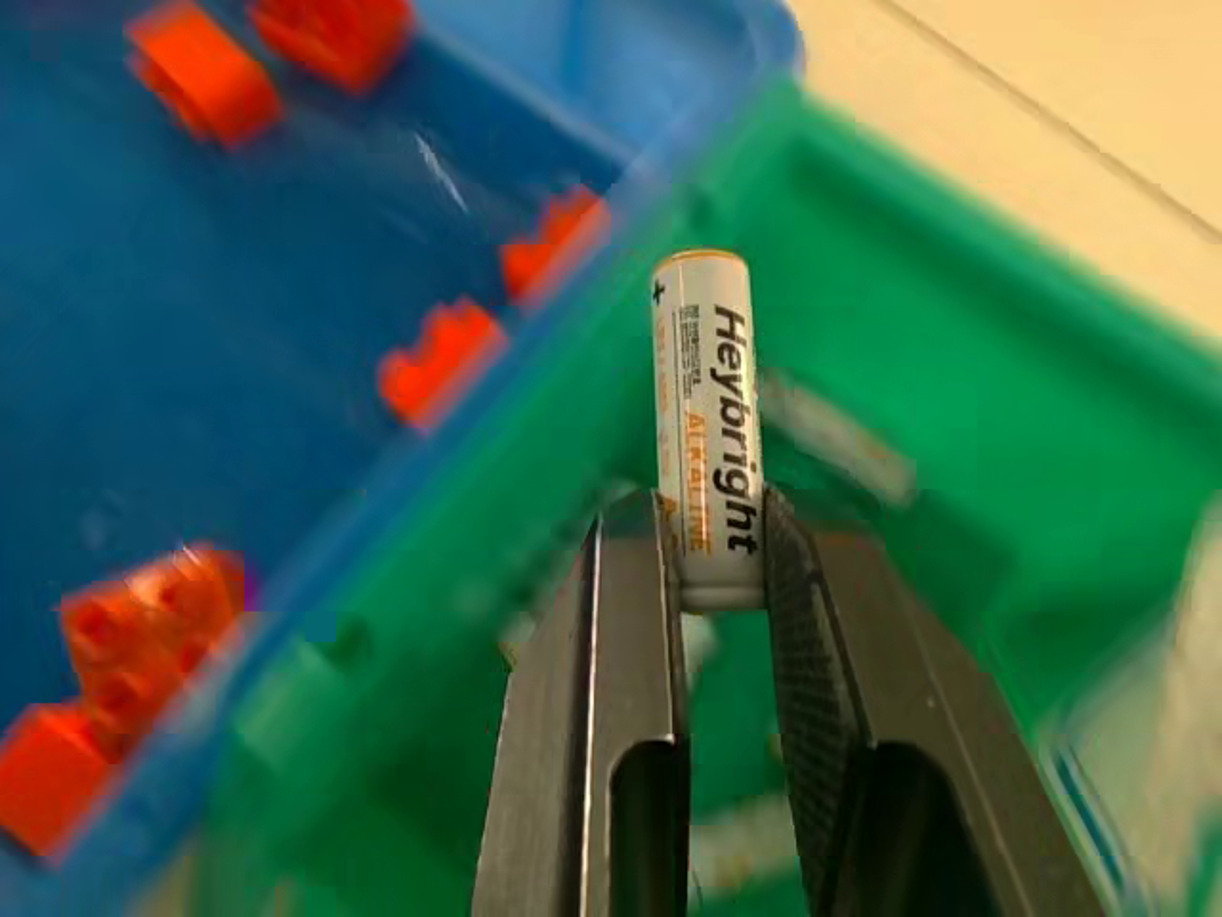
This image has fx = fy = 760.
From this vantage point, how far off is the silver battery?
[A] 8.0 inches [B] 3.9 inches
B
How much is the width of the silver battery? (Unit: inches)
0.5 inches
